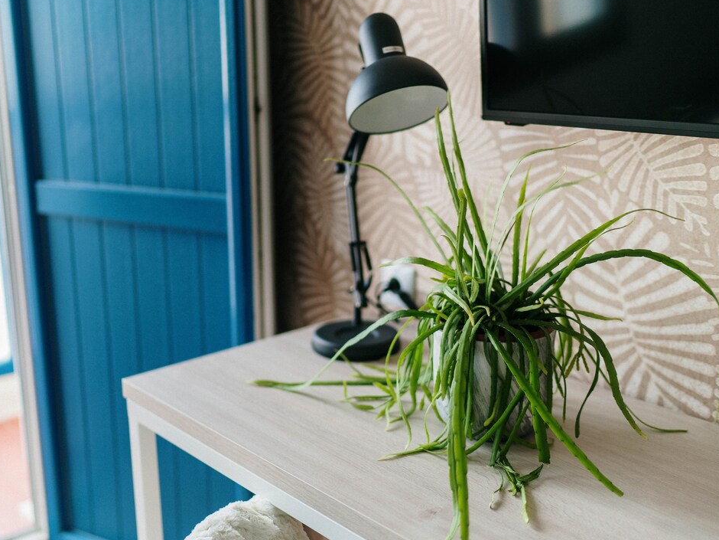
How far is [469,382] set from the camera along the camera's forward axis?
1.07 meters

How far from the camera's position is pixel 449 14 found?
1.46m

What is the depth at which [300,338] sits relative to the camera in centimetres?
158

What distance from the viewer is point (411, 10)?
1.53m

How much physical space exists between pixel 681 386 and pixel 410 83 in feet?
2.10

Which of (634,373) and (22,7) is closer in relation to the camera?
(634,373)

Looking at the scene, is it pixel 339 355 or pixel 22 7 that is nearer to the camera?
pixel 339 355

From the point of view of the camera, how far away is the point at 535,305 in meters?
1.08

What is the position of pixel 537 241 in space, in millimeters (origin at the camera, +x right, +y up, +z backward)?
(317, 50, -1430)

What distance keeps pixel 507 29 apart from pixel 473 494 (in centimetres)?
72

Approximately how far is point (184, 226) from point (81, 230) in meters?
0.40

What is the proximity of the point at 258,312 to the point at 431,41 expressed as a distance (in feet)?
2.32

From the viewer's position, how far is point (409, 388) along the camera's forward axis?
49.1 inches

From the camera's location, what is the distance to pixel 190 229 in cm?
182

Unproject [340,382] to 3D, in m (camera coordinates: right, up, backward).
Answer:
(-0.03, -0.19, -1.33)

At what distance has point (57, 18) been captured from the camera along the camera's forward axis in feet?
6.44

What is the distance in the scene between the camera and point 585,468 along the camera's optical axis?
106 cm

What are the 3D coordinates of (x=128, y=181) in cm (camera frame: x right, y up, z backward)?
(-57, 21, -192)

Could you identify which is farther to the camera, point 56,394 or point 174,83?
point 56,394

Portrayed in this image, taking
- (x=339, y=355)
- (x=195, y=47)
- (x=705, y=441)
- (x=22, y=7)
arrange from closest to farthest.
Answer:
(x=705, y=441)
(x=339, y=355)
(x=195, y=47)
(x=22, y=7)

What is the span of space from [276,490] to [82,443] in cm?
130

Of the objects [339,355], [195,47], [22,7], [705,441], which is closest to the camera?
[705,441]

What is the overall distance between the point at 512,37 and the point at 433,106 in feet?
0.53
